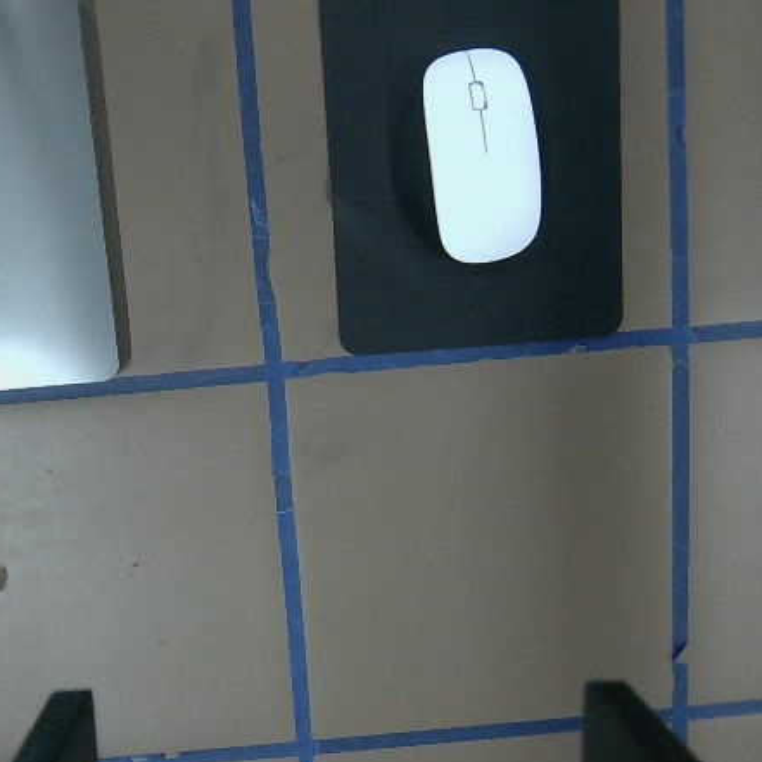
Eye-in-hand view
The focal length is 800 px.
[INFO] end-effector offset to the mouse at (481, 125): right by 9.7cm, up by 18.1cm, forward by 29.0cm
